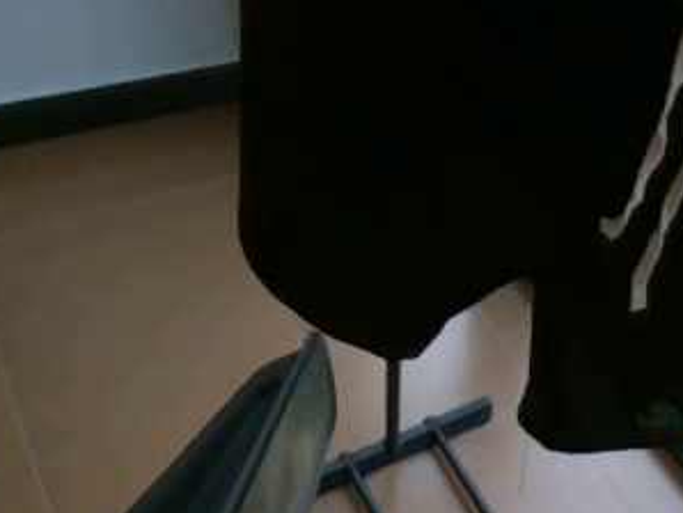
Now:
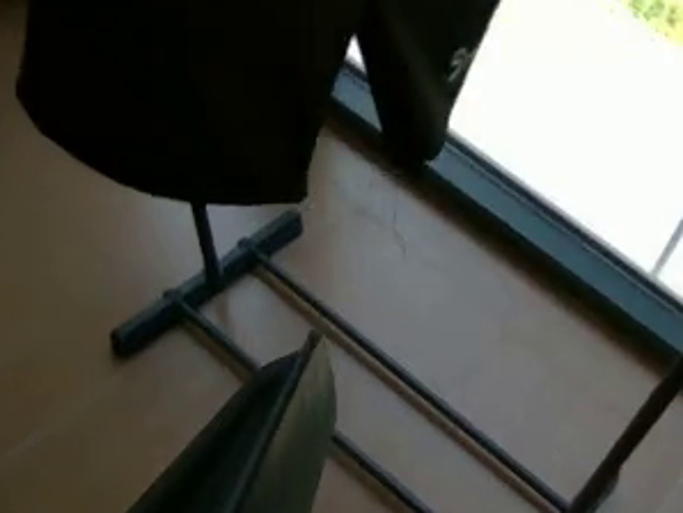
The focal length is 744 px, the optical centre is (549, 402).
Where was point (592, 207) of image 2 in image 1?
out of view
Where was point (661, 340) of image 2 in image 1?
out of view
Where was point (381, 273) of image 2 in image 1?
[552, 484]
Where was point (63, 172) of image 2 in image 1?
[298, 318]
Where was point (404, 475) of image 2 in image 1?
out of view
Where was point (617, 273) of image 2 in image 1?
out of view
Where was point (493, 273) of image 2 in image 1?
out of view
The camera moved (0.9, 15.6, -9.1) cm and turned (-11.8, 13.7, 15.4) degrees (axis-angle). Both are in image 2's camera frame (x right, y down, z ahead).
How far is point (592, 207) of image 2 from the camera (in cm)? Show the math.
Match in image 1: out of view, so can't triangulate
Depth ≈ 159.5 cm
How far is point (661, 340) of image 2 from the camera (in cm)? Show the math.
Match in image 1: out of view, so can't triangulate
Depth ≈ 144.4 cm
